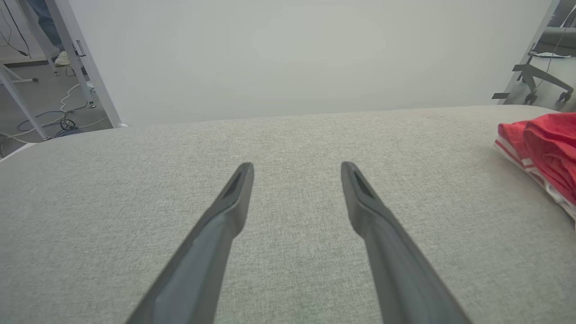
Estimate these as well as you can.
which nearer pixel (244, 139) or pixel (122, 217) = Pixel (122, 217).
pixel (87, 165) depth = 26.0 cm.
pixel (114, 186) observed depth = 22.5 cm.
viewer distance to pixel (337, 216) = 19.4 cm.
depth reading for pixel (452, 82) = 64.8 cm.
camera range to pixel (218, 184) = 22.7 cm.
